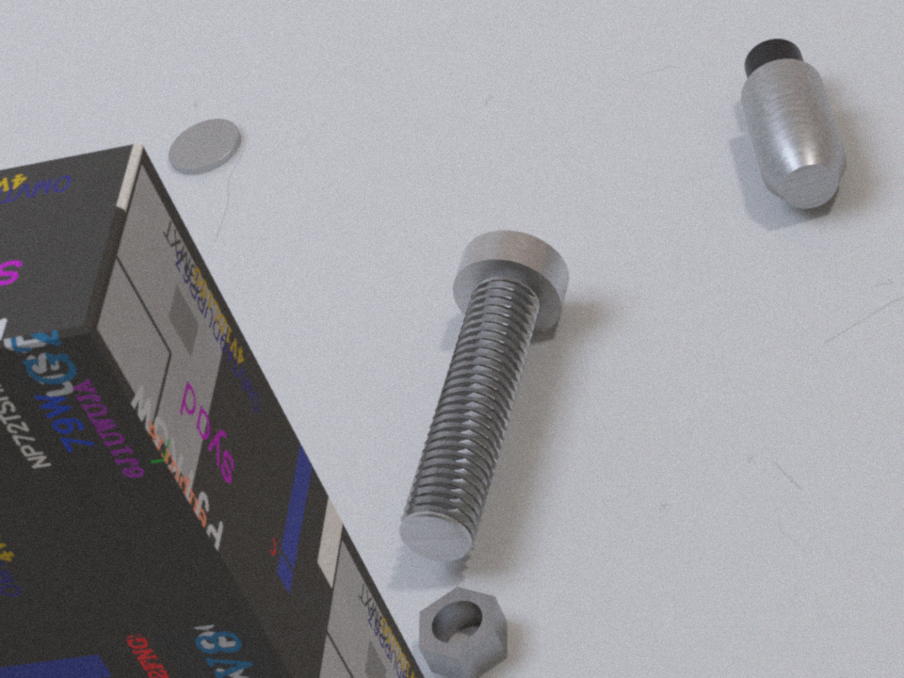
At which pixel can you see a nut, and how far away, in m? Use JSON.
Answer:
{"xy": [459, 618], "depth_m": 0.509}

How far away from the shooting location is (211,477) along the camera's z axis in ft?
1.17

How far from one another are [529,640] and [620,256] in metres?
0.11

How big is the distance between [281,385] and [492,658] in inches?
4.27

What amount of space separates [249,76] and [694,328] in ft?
0.58

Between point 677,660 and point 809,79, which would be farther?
point 809,79

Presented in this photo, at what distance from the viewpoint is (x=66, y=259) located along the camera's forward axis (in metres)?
0.34

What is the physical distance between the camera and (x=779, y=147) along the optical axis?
0.56 metres

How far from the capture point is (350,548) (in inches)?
16.12

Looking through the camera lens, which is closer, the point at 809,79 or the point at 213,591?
the point at 213,591

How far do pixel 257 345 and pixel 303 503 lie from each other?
0.20 m

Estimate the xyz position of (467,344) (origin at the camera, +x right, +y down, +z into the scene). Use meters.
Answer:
(0.003, 0.001, 0.542)

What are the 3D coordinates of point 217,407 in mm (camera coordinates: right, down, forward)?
(-34, 10, 364)

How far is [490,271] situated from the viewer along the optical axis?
554 mm

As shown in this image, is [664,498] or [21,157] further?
[21,157]

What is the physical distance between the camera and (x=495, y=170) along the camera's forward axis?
2.008ft

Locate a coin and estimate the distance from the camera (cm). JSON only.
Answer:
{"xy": [204, 146], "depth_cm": 65.4}

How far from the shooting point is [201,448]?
1.168ft

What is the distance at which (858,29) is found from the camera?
60.6cm
